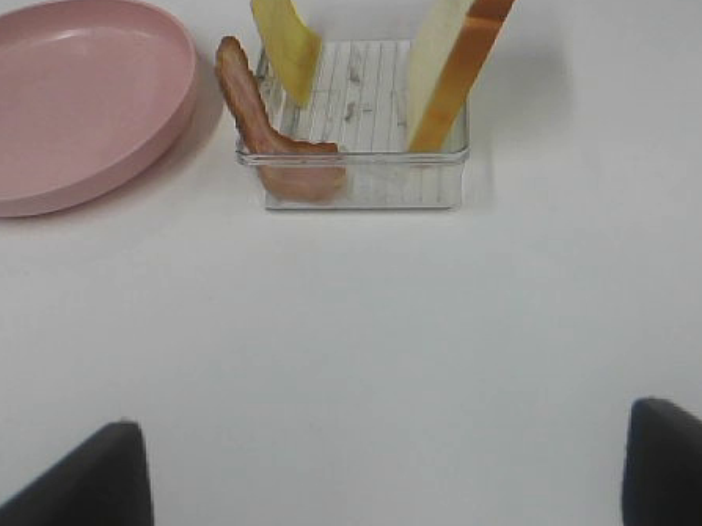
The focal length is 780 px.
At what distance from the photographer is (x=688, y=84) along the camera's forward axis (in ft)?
1.719

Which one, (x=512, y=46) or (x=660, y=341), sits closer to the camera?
(x=660, y=341)

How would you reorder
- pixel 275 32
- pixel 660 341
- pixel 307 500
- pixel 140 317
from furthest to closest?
pixel 275 32, pixel 140 317, pixel 660 341, pixel 307 500

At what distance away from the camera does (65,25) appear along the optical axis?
602mm

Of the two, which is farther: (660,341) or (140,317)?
(140,317)

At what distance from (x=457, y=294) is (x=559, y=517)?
0.430ft

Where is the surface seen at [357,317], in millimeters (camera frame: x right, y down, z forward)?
(3, 30, 426)

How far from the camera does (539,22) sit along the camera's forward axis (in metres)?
0.582

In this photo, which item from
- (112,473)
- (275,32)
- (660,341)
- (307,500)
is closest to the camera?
(112,473)

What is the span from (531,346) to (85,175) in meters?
0.299

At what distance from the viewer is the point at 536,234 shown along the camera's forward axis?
0.452m

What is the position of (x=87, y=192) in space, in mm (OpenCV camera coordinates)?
(-160, -43, 482)

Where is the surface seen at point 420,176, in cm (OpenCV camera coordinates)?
(4.0, -4.9, 44.7)

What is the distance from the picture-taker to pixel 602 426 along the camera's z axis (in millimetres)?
372

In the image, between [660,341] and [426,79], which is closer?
[660,341]

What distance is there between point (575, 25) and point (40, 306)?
0.414 metres

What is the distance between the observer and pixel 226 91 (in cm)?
44.3

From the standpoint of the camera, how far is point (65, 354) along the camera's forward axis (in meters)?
0.429

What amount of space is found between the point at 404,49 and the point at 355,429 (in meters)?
0.308

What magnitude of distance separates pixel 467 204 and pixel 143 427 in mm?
223

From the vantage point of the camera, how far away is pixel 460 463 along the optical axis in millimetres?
367

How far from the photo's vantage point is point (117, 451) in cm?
10.6

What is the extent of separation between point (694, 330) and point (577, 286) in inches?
2.47
